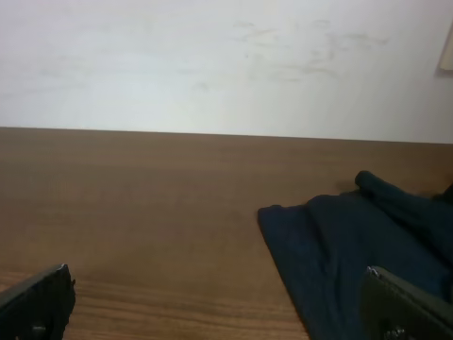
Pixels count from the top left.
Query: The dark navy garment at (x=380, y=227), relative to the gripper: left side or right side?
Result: Right, as far as I can tell.
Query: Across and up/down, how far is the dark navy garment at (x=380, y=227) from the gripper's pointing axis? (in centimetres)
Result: Shift 19.1cm right and 13.8cm down.
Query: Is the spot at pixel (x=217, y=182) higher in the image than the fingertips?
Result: Yes.
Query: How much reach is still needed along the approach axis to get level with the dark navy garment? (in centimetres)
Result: 22.4cm.
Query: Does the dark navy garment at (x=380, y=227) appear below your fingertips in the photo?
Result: No.
